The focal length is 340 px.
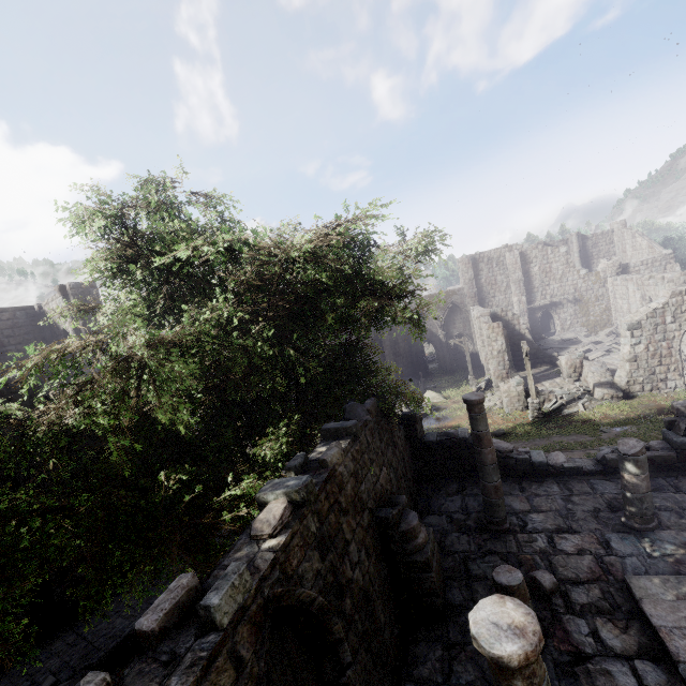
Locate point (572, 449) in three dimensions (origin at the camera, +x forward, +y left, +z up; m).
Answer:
(16.47, -11.04, -5.12)

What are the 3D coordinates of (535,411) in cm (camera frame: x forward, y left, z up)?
(2058, -1154, -408)

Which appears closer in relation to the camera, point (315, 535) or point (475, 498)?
point (315, 535)

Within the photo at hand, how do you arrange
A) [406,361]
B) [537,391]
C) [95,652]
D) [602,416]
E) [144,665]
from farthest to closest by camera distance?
[406,361] > [537,391] > [602,416] > [95,652] > [144,665]

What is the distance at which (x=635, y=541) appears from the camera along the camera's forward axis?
8.44 meters

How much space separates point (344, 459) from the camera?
259 inches

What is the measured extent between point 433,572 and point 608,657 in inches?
124

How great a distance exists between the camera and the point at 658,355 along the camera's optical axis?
2002cm

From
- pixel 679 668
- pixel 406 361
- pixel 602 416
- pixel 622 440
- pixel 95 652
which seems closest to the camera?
pixel 679 668

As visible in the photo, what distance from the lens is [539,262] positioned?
38.4 metres

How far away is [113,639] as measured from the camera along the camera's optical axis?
11.0 meters

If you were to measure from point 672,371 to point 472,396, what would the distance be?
18.7 metres

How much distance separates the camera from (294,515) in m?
4.77

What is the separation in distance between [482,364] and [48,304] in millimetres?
36299

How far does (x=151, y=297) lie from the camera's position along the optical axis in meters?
8.45

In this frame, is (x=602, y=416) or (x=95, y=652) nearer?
(x=95, y=652)

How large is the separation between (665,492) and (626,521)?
2025mm

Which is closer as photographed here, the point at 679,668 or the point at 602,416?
the point at 679,668

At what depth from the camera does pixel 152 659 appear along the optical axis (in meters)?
2.99

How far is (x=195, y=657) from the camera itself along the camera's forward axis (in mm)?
2930

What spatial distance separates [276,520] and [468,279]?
133ft

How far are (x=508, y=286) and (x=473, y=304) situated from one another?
4.32 m

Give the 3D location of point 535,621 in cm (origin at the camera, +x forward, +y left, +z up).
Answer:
(307, -172, -249)
